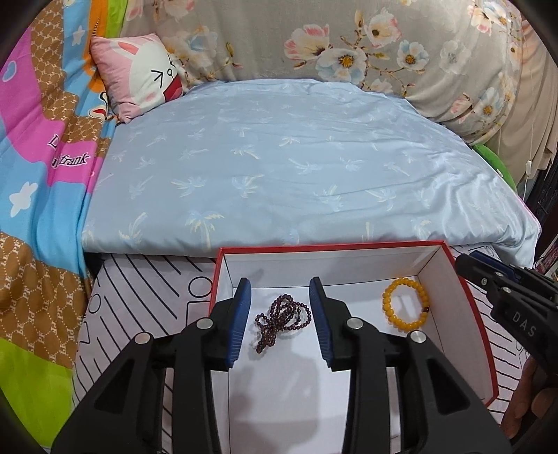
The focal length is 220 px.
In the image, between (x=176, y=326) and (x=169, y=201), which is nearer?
(x=176, y=326)

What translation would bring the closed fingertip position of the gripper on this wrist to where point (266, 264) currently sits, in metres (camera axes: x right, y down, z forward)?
(-0.010, -0.002, 0.052)

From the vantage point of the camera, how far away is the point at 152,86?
49.4 cm

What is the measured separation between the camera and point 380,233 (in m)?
0.223

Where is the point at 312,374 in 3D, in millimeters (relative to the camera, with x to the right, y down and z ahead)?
(29, 127, 152)

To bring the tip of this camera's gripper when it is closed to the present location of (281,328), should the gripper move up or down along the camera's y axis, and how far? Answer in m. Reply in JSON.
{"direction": "down", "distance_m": 0.055}

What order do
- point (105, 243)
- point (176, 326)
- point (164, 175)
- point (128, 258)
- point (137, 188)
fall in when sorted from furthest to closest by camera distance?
point (164, 175) → point (137, 188) → point (128, 258) → point (105, 243) → point (176, 326)

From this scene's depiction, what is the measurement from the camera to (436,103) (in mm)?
693

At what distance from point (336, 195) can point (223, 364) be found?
0.794 ft

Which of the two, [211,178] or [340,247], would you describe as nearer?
[340,247]

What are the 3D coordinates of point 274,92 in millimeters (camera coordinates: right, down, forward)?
(-15, -478, 657)

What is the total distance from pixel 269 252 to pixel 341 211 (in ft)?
0.382

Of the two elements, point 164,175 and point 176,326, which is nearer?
point 176,326

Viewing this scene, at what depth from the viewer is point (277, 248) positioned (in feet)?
0.566

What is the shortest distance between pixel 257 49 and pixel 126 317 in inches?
36.27

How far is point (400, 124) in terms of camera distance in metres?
0.580

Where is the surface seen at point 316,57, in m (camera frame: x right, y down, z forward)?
(0.153, -0.691, 0.668)

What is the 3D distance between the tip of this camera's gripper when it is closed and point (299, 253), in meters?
0.049

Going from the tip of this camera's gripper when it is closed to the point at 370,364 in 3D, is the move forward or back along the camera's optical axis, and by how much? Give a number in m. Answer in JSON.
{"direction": "back", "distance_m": 0.077}

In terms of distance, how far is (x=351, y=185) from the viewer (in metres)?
0.286

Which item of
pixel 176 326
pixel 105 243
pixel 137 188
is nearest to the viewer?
pixel 176 326

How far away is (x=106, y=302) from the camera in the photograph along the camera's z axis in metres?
0.174

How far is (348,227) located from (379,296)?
0.084 metres

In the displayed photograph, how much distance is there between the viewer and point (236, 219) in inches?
8.93

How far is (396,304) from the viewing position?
19.8 cm

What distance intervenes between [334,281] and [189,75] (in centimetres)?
94.4

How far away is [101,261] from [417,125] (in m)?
0.969
